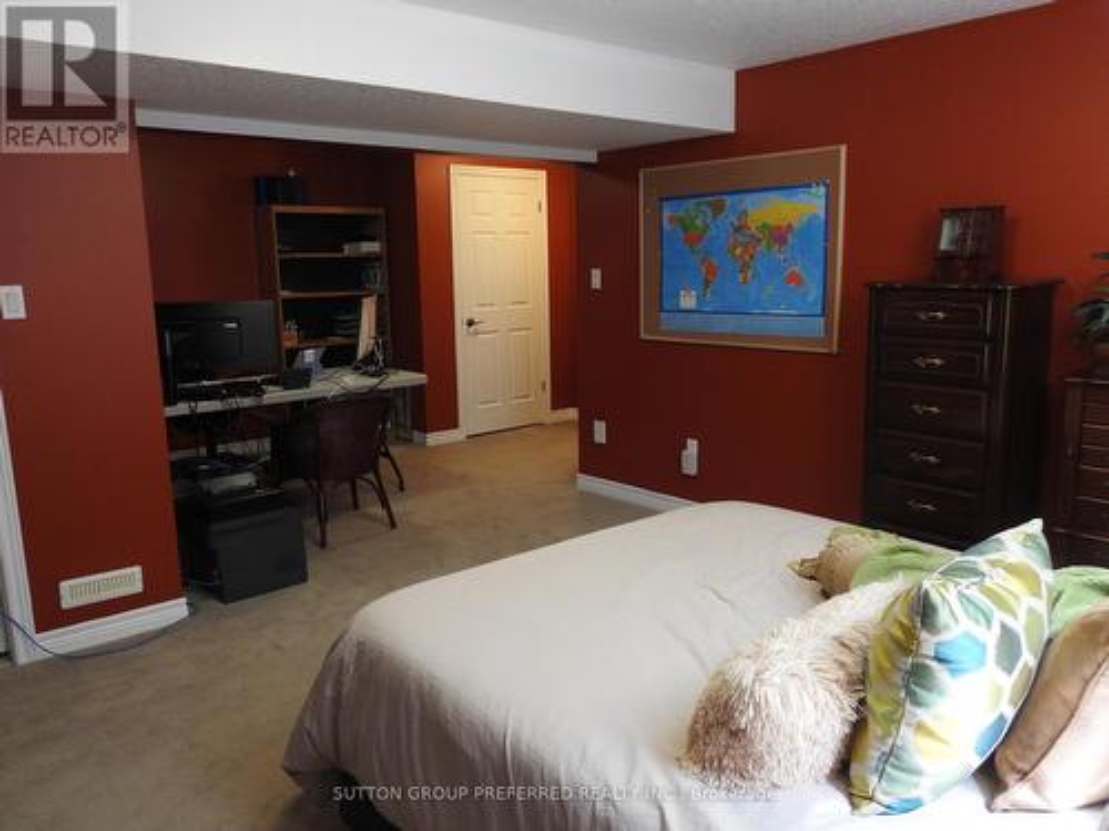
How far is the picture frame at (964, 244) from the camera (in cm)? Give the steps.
Edges: (969, 205), (969, 284)
True size ≈ 28.8 cm
Size in the image = 284 - 205 = 79 px
Focal length ≈ 830 px
Depth = focal length * true size / size in the image = 830 * 28.8 / 79 = 302.6 cm
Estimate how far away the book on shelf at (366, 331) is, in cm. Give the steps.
Edges: (369, 295), (364, 356)
True size ≈ 37.4 cm
Size in the image = sqrt((369 - 364)^2 + (356 - 295)^2) = 61 px
Depth = focal length * true size / size in the image = 830 * 37.4 / 61 = 508.9 cm
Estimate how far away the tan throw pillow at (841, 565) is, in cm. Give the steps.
Edges: (875, 531), (822, 595)
True size ≈ 19.3 cm
Size in the image = sqrt((875 - 822)^2 + (595 - 531)^2) = 83 px
Depth = focal length * true size / size in the image = 830 * 19.3 / 83 = 193.0 cm
